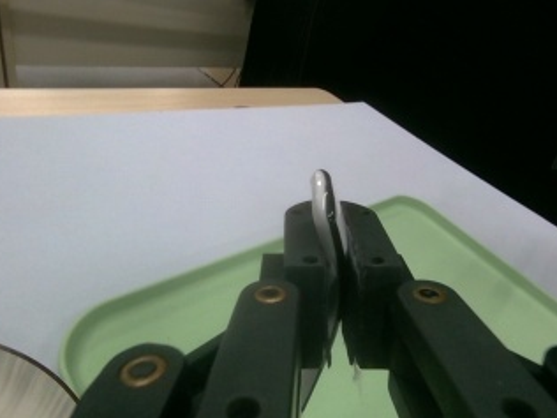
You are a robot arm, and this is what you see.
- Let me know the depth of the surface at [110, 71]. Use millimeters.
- From where the picture was taken, the surface at [110, 71] is about 1452 mm away.
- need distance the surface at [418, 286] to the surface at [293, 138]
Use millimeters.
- The distance of the surface at [418, 286] from the surface at [293, 138] is about 421 mm.
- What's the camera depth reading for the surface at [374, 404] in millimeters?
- Relative to the camera, the surface at [374, 404] sits at a depth of 226 mm.
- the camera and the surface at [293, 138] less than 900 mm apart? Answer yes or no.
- Yes.
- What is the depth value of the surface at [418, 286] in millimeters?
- Looking through the camera, the surface at [418, 286] is about 73 mm away.
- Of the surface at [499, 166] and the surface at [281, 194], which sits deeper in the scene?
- Of the surface at [499, 166] and the surface at [281, 194], the one sitting further away is the surface at [499, 166].
